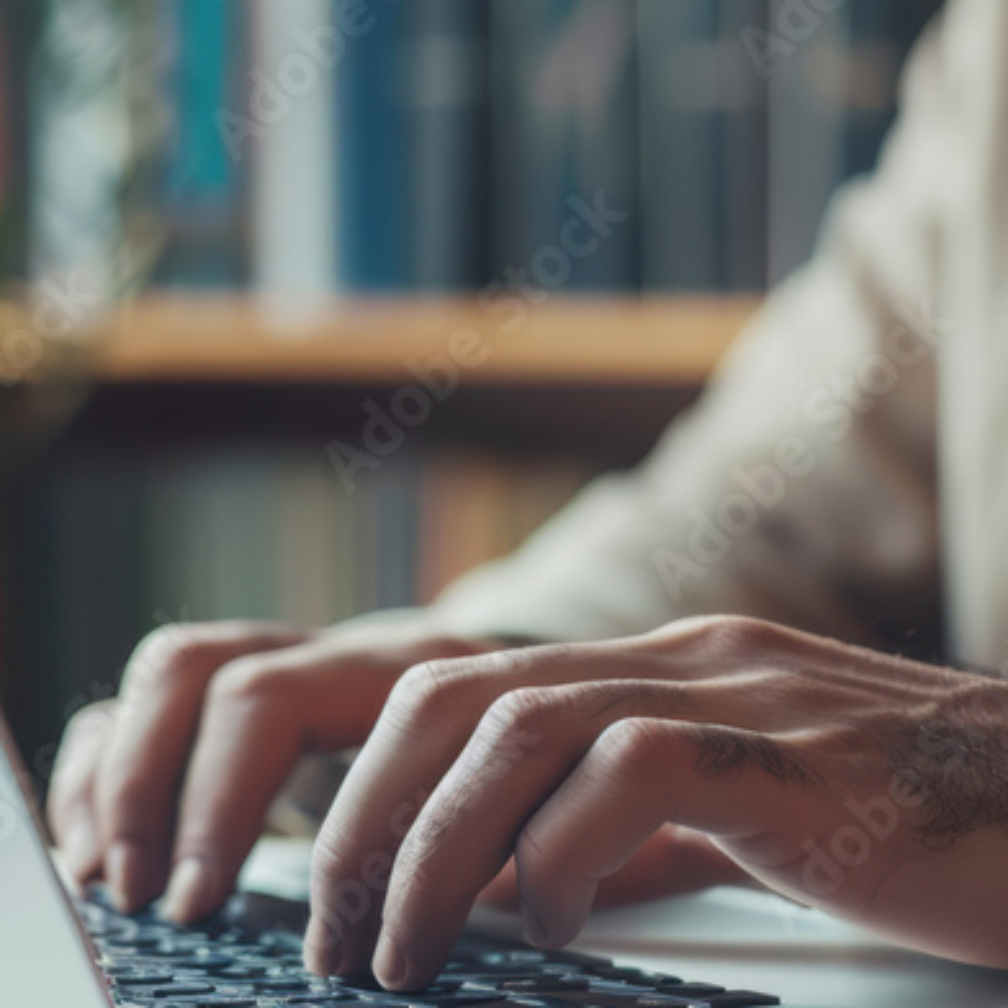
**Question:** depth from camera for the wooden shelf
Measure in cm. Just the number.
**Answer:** 156.7

